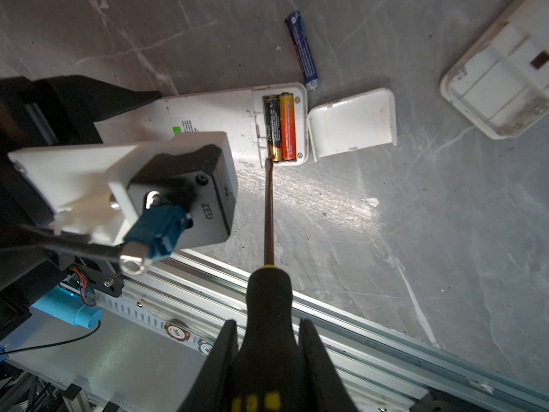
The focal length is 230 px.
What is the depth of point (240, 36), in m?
0.160
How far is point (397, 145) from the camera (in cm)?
16.6
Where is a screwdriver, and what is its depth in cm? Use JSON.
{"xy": [269, 214], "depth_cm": 14.0}
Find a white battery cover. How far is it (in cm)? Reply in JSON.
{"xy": [352, 121], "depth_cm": 16.4}
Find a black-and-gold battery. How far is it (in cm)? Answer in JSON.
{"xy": [271, 124], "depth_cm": 16.9}
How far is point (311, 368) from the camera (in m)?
0.071
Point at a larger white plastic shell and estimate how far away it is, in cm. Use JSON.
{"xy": [516, 71], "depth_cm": 12.5}
